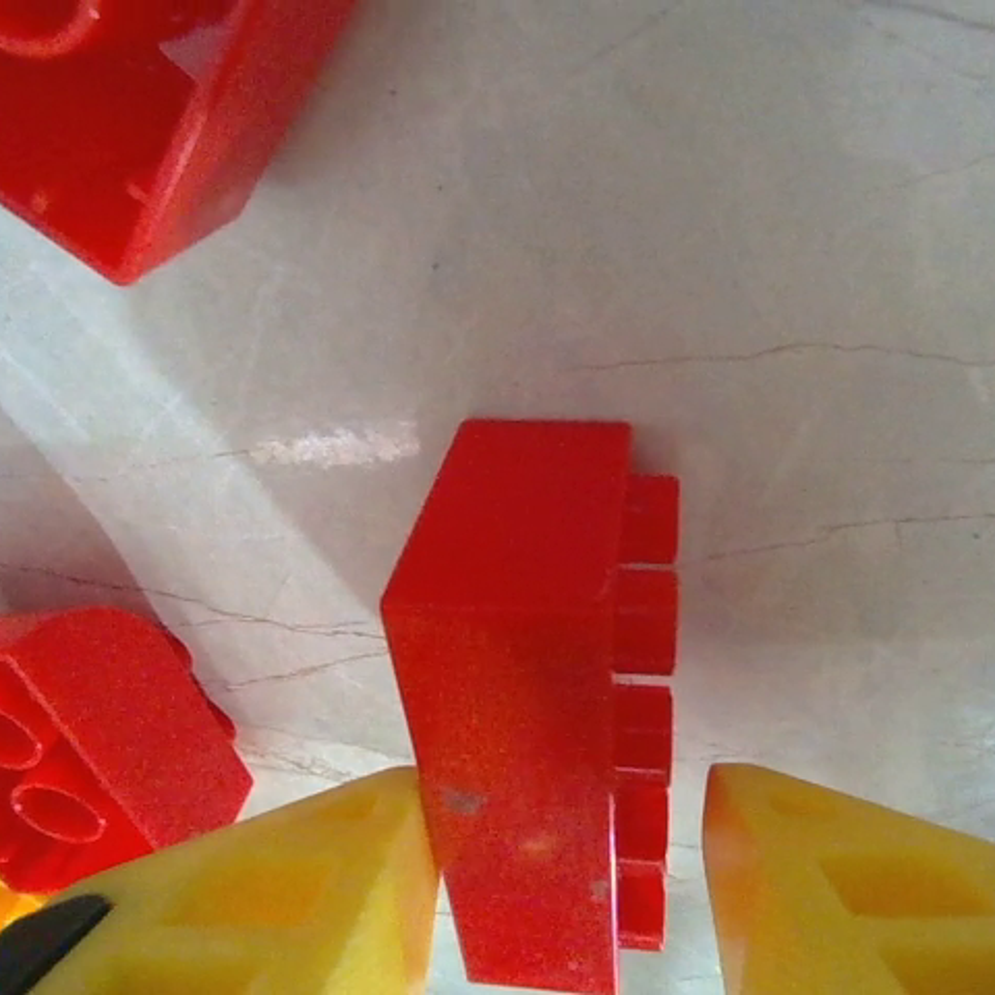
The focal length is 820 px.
left/right + up/down from the gripper axis to the red lego at (527, 595)
[centimetres] -> left by 0.4 cm, then up by 3.7 cm
